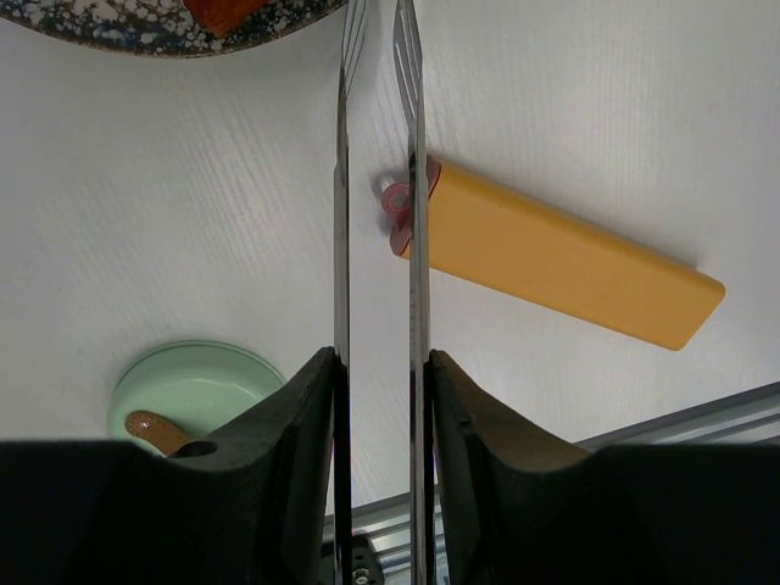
Query: Tell me the distance from the viewpoint to the speckled plate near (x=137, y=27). Use cm. No need to be exact. Return JSON.
Result: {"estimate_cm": 18}
Query: The speckled plate sideways from the fingers: how far, in cm? No need to be exact. Return JSON. Positive means right.
Result: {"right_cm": -10}
